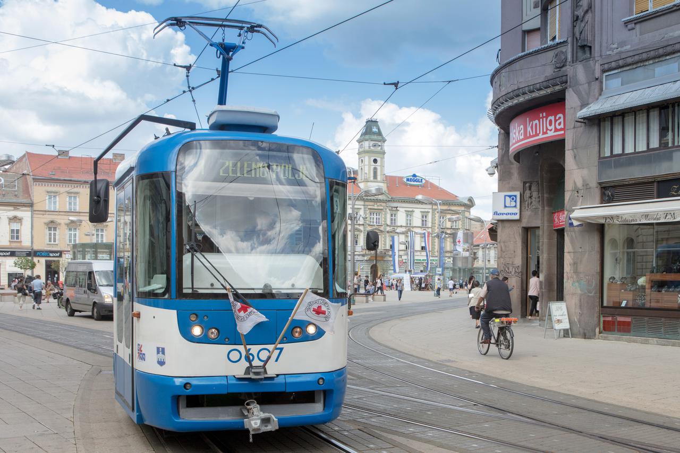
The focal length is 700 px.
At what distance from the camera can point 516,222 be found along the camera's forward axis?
79.5 feet

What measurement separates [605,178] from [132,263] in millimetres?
13334

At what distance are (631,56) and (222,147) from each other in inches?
519

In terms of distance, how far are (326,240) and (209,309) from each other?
4.10 ft

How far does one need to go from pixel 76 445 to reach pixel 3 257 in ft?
235

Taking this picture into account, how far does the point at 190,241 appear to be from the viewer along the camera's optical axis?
6211mm

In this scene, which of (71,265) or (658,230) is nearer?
(658,230)

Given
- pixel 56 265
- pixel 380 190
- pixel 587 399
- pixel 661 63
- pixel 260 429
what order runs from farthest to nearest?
1. pixel 56 265
2. pixel 380 190
3. pixel 661 63
4. pixel 587 399
5. pixel 260 429

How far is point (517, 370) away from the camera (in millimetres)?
12562

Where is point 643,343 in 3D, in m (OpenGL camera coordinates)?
(7.12, -2.75, -16.53)

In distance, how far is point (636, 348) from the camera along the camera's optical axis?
51.8 ft

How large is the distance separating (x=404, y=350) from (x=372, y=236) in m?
9.17

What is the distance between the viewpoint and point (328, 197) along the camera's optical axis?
21.9 feet

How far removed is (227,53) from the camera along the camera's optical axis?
52.7 ft

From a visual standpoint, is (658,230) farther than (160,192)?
Yes

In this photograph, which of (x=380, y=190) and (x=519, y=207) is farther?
(x=380, y=190)

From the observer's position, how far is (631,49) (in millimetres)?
16578

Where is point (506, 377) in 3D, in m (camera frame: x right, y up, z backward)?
(2.83, -2.57, -12.00)

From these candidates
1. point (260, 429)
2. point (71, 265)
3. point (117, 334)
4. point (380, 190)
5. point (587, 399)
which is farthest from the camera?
point (380, 190)

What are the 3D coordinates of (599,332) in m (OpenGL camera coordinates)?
(6.45, -2.63, -17.52)

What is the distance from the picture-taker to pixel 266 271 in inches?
250

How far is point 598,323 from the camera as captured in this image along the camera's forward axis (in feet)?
57.5

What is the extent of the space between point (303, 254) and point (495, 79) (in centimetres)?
1666
